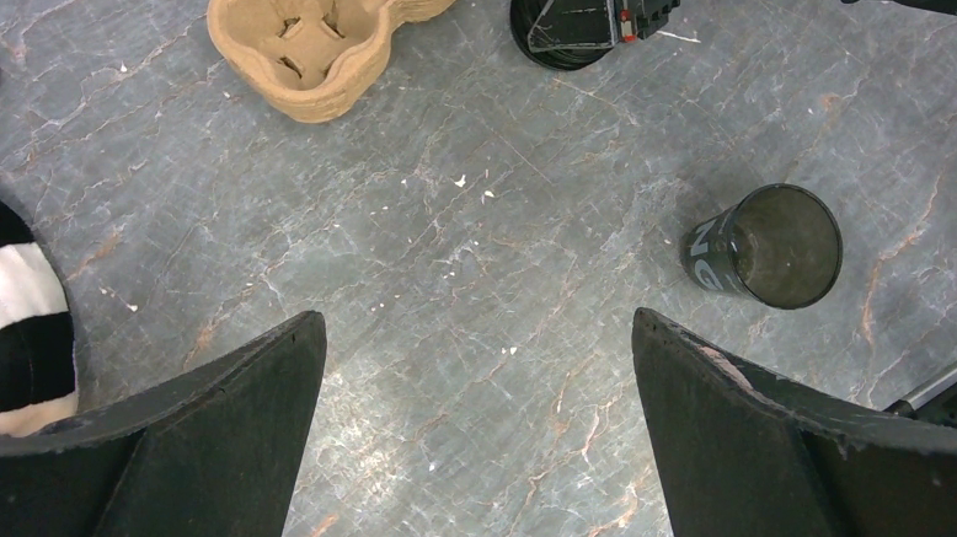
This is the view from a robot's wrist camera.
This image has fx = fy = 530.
Q: how much distance between gripper fingers and the lidless black cup
Use centimeters.
A: around 36.7 cm
Q: how much distance between gripper fingers and the striped cloth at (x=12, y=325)
Use centimeters.
A: around 36.7 cm
